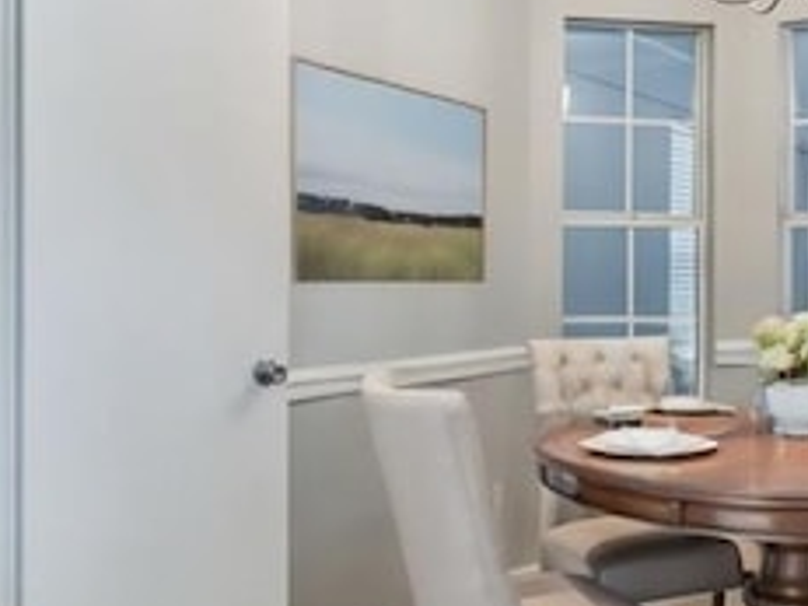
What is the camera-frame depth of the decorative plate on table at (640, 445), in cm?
224.6
